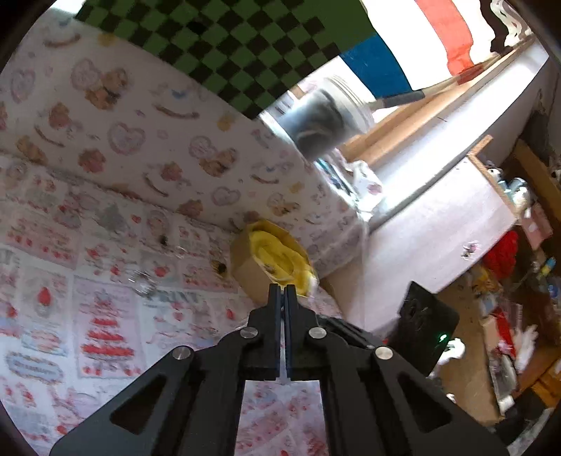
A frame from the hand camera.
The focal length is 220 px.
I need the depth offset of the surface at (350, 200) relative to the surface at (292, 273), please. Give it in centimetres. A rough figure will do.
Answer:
About 6 centimetres
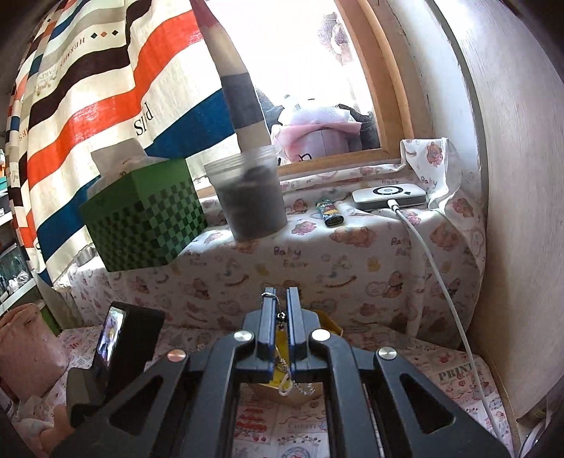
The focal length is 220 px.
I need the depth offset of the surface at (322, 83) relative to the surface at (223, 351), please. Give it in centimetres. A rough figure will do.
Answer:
About 27 centimetres
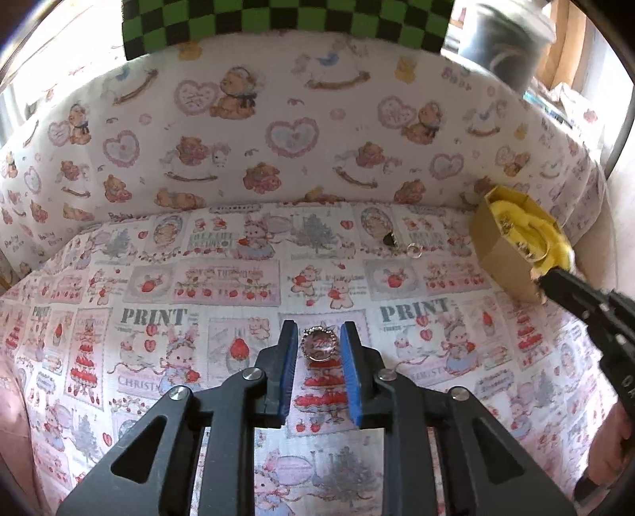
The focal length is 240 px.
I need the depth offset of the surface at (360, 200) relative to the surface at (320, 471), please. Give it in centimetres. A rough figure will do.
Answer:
About 12 centimetres
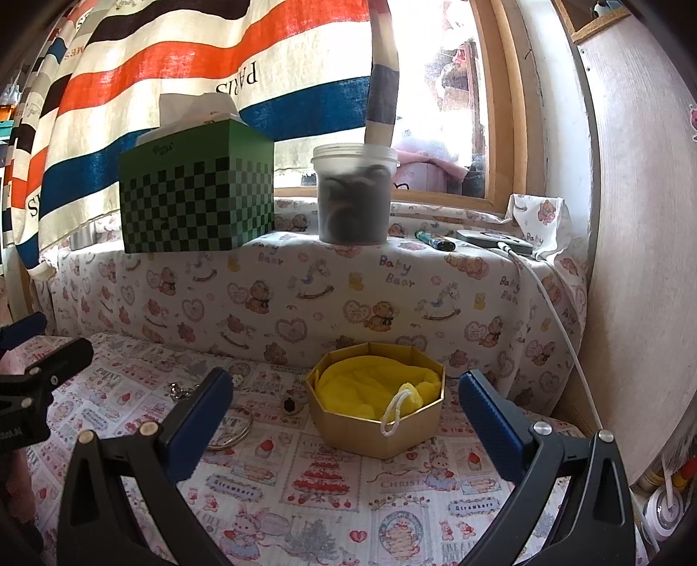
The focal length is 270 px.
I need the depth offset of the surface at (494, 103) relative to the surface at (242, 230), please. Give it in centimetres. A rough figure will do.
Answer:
About 5 centimetres
